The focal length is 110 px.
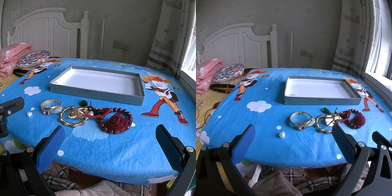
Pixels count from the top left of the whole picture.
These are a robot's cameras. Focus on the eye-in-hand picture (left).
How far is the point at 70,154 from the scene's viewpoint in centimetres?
17.7

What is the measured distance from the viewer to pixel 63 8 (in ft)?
2.791

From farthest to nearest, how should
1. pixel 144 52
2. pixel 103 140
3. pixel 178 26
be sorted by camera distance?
pixel 144 52 → pixel 178 26 → pixel 103 140

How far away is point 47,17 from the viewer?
36.36 inches

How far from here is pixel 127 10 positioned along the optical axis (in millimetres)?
773

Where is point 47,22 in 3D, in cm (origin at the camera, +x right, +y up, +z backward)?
(-63.1, 89.0, -96.0)

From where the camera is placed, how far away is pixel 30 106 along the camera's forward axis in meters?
0.283

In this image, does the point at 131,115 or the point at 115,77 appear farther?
the point at 115,77

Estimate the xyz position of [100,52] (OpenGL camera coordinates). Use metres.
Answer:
(0.017, 0.478, -1.080)

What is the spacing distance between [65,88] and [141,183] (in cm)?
32.4

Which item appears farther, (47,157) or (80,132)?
(80,132)

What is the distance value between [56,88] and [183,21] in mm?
785

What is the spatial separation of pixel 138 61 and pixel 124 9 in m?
0.575

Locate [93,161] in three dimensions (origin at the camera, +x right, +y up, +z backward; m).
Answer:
(-0.010, -0.111, -0.167)

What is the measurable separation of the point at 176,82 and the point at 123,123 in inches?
17.71

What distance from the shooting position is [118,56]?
106.5 cm

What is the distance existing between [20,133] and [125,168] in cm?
23.9

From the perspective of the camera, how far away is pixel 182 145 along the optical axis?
0.059 m

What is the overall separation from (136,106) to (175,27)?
27.93 inches

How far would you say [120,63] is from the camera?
0.611m

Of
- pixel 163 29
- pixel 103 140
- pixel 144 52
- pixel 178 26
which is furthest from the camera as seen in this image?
pixel 144 52

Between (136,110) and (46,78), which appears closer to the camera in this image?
(136,110)

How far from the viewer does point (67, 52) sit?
3.734 feet
